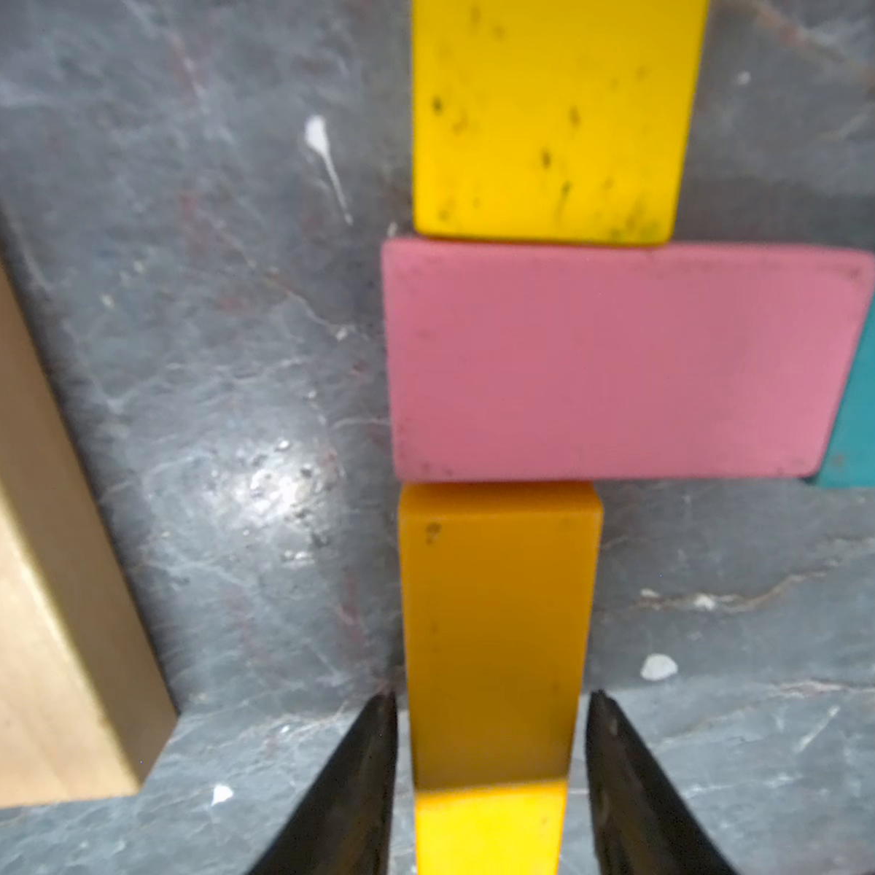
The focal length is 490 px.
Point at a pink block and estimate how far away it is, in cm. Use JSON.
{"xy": [579, 362], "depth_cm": 6.2}
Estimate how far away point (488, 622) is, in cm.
7.4
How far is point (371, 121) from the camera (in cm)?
6.3
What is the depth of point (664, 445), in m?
0.067
